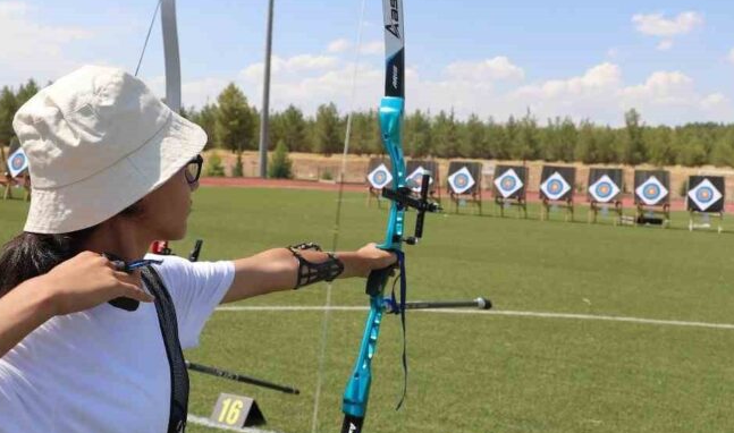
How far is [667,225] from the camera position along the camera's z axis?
22.4 m

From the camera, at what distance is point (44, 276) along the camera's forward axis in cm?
104

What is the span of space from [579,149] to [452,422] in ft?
198

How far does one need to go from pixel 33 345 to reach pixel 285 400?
3652mm

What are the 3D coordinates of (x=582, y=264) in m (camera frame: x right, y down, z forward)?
(3.02, 0.68, 11.93)

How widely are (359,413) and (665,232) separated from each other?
1870 cm

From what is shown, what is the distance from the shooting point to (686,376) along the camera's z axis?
18.1 feet

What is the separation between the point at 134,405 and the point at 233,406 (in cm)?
323

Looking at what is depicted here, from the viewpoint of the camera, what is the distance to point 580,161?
6326 centimetres

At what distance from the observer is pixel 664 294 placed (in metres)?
9.31

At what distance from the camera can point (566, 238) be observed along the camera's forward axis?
54.6 ft

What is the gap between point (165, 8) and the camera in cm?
281

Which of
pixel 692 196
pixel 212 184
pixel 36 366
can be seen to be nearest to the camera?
pixel 36 366

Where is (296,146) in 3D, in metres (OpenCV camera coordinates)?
(-5.36, -5.34, 66.52)

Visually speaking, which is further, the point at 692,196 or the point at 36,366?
the point at 692,196

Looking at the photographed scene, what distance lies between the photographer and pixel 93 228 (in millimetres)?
1251

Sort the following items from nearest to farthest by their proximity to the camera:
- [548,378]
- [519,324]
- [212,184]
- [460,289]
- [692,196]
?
1. [548,378]
2. [519,324]
3. [460,289]
4. [692,196]
5. [212,184]

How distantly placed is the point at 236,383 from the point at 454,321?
263 cm

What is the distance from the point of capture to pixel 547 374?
5.47 metres

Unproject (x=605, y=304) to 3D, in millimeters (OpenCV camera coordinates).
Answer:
(2369, 874, 8437)

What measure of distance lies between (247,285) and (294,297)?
255 inches

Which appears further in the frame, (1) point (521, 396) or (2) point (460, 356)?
(2) point (460, 356)

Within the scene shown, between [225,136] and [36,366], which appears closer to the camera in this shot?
[36,366]
